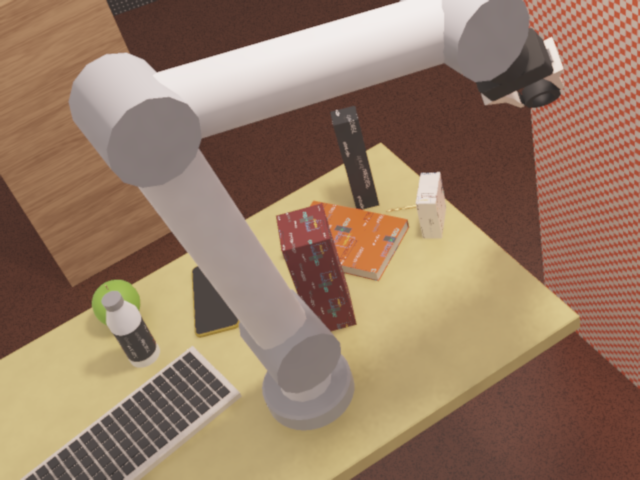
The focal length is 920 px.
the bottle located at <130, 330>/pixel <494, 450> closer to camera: bottle located at <130, 330>
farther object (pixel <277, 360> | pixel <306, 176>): pixel <306, 176>
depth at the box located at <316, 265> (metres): 1.30
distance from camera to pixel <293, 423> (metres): 1.28
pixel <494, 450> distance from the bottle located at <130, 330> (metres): 1.01
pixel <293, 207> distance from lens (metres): 1.61
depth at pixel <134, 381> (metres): 1.42
